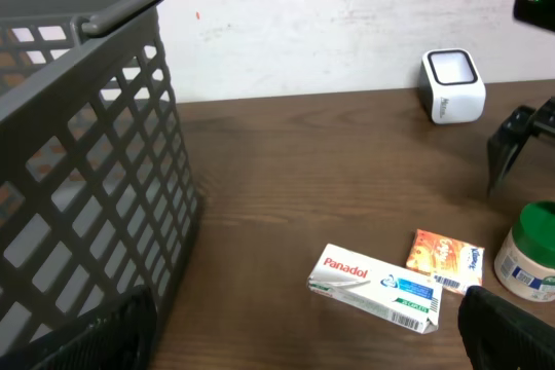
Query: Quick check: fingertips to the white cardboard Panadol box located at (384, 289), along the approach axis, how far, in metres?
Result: 0.181 metres
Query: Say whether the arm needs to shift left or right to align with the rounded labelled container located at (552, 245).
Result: Right
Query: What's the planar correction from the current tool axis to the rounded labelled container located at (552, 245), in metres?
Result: Right: 0.218 metres, down: 0.104 metres
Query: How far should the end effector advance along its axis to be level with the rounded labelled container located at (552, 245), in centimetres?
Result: 16.9 centimetres
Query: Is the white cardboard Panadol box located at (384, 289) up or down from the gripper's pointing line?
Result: Down
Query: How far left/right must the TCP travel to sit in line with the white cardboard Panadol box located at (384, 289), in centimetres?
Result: Right: 7.8 centimetres
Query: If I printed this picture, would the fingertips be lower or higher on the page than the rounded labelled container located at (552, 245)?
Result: Lower
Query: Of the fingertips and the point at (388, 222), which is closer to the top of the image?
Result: The point at (388, 222)
